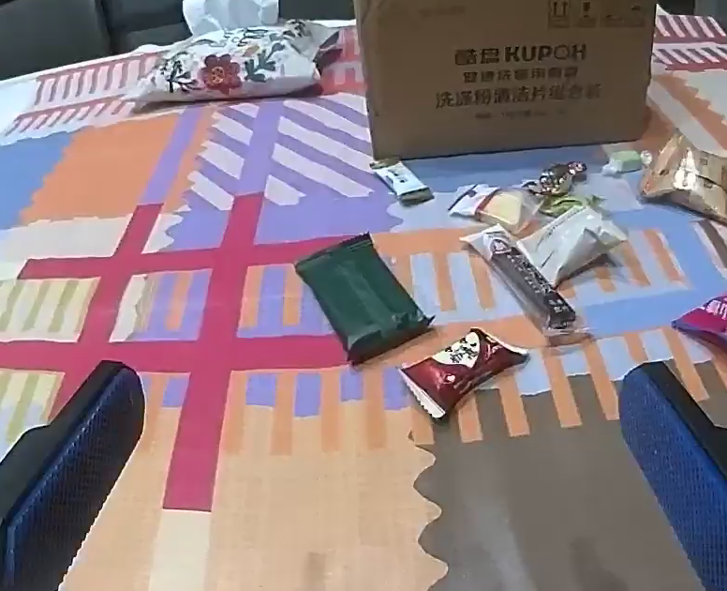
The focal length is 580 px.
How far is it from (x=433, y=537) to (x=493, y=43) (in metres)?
0.33

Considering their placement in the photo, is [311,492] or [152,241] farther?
[152,241]

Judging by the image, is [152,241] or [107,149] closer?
[152,241]

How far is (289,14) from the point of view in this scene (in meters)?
0.80

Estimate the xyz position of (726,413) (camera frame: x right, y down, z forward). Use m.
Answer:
(0.187, 0.069, 0.255)

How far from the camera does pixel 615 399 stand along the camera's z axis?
27.7cm

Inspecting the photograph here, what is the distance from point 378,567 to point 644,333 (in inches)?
7.61

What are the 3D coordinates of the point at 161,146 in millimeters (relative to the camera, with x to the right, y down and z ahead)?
(-199, -140, 528)

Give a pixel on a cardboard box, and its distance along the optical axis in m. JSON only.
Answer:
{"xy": [506, 53], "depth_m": 0.390}

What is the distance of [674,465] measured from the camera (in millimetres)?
87

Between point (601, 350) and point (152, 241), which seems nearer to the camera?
point (601, 350)

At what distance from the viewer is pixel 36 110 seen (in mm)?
666

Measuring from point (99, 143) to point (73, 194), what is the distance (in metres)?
0.10

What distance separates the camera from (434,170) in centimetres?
44.6

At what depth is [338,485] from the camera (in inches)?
10.44

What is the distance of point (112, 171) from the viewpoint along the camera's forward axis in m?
0.51

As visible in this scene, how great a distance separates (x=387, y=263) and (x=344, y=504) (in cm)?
16.7

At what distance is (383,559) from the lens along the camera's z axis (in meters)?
0.24
